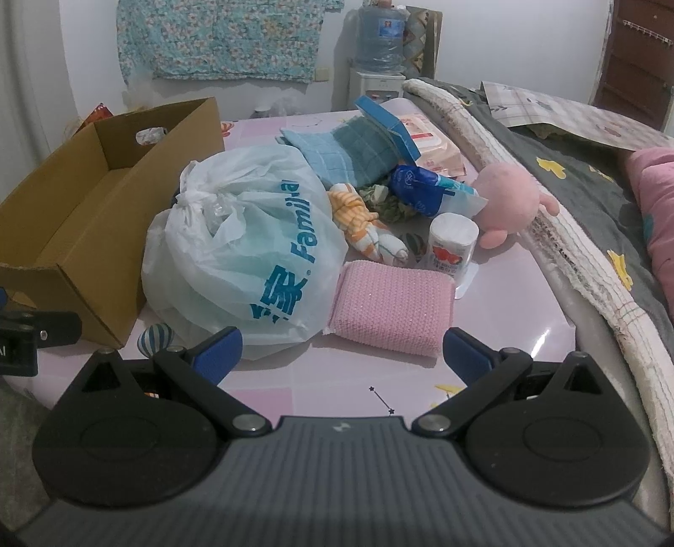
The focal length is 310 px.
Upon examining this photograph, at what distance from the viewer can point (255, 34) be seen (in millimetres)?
1286

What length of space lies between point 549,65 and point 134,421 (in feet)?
9.606

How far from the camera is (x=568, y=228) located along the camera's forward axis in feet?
1.228

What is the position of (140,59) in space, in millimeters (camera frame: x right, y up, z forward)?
(-1104, 1167, 1137)

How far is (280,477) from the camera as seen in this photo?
0.148 ft

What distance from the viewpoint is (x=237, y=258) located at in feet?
0.738

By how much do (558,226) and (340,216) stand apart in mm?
322

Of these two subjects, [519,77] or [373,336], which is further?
[519,77]

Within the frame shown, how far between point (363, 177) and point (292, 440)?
40.7 cm

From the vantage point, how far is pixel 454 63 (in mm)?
1625

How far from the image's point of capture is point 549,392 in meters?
0.063

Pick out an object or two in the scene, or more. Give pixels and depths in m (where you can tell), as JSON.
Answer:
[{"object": "small tissue roll", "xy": [453, 243], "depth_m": 0.304}, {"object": "striped orange-and-white cloth", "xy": [362, 223], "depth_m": 0.358}, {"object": "blue packet", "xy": [421, 189], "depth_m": 0.334}, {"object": "empty cardboard box", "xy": [76, 211]}, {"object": "pink plush toy", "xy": [507, 197], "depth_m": 0.343}, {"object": "knotted white plastic bag", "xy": [240, 248], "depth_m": 0.234}]

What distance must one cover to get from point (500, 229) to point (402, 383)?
8.84 inches

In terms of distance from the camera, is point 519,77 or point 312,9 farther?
point 519,77

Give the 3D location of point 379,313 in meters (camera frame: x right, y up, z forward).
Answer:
(0.033, -0.037, 0.277)

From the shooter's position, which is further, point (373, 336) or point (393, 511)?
point (373, 336)

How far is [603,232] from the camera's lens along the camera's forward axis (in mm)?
428
